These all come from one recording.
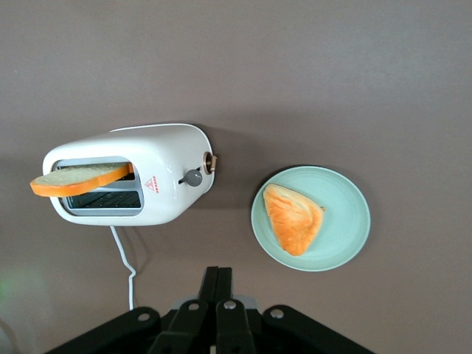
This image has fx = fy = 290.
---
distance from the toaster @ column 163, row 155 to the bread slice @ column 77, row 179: 11 cm
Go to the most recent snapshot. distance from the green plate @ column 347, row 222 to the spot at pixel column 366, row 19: 31 cm
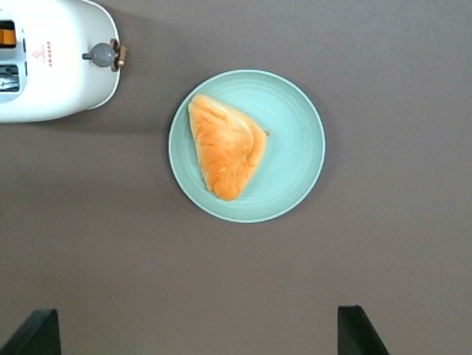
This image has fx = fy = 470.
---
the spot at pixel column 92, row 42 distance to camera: 47 cm
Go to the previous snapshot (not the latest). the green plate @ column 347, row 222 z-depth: 48 cm
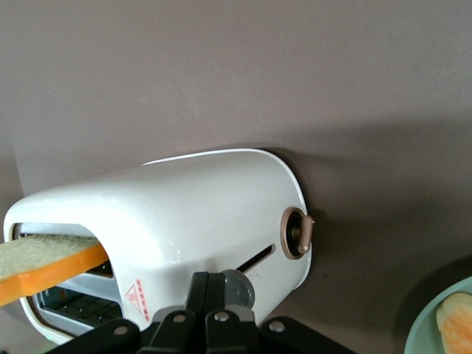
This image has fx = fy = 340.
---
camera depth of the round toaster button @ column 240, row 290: 16 cm
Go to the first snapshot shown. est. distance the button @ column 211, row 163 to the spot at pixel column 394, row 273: 37 cm
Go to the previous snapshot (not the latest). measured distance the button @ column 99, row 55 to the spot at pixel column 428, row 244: 49 cm
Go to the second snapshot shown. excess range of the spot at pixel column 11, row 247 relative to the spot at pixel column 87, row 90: 18 cm
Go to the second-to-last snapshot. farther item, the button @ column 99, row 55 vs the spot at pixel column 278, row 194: the spot at pixel column 278, row 194
